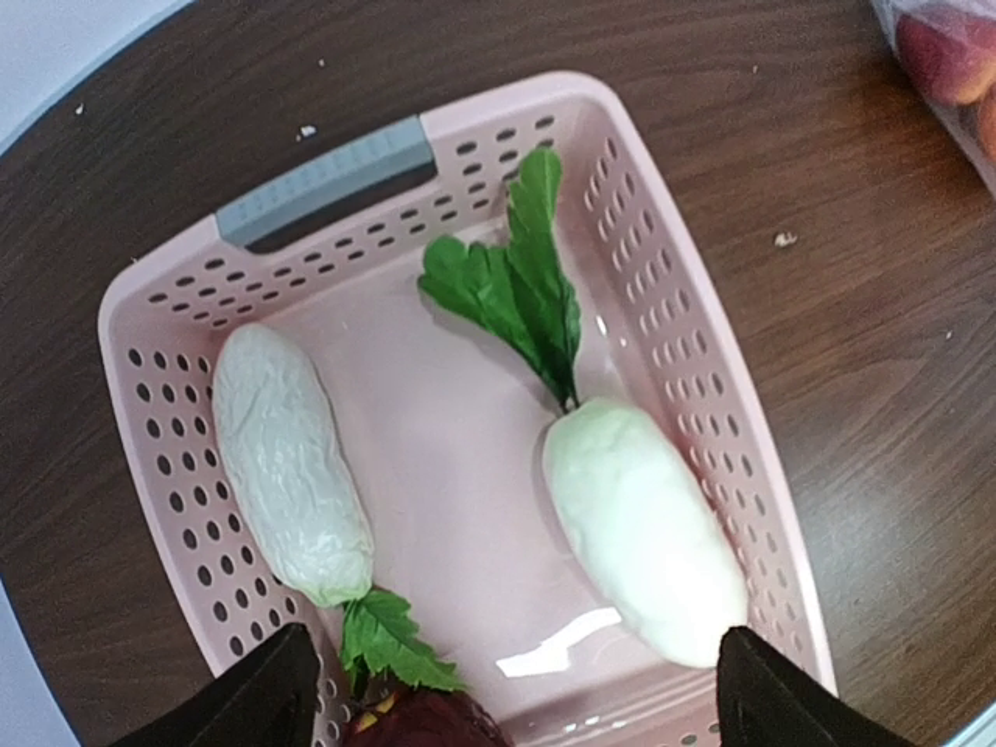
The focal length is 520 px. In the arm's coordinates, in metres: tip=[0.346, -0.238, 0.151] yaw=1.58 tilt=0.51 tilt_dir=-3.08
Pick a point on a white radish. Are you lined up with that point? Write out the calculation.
White radish: pixel (641, 528)
Spot straight below the gripper: (525, 532)
Offset right in the picture: about 0.042 m
Offset up in the picture: about 0.011 m
Picture right, in the arm's axes = (cos(yaw), sin(yaw)) = (cos(1.58), sin(1.58)) = (-0.009, 1.000)
Picture up, in the arm's axes = (-sin(yaw), cos(yaw)) = (-1.000, -0.009)
Move = offset right * picture right + offset up * picture up = 0.042 * (-0.009, 1.000) + 0.011 * (-1.000, -0.009) = (-0.011, 0.042) m
New position = tip + move = (0.346, -0.238) + (-0.011, 0.042) = (0.335, -0.196) m
Distance to move = sqrt((-0.011)^2 + 0.042^2) = 0.043 m
Lined up (within 0.02 m)? 0.043 >= 0.02, so no
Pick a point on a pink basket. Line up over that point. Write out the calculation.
Pink basket: pixel (441, 419)
Spot straight below the gripper: (525, 532)
Offset right in the picture: about -0.039 m
Offset up in the picture: about 0.051 m
Picture right, in the arm's axes = (cos(yaw), sin(yaw)) = (cos(1.58), sin(1.58)) = (-0.009, 1.000)
Picture up, in the arm's axes = (-sin(yaw), cos(yaw)) = (-1.000, -0.009)
Move = offset right * picture right + offset up * picture up = -0.039 * (-0.009, 1.000) + 0.051 * (-1.000, -0.009) = (-0.051, -0.039) m
New position = tip + move = (0.346, -0.238) + (-0.051, -0.039) = (0.295, -0.277) m
Distance to move = sqrt((-0.051)^2 + (-0.039)^2) = 0.064 m
Lined up to begin with (within 0.02 m)? 0.064 >= 0.02, so no
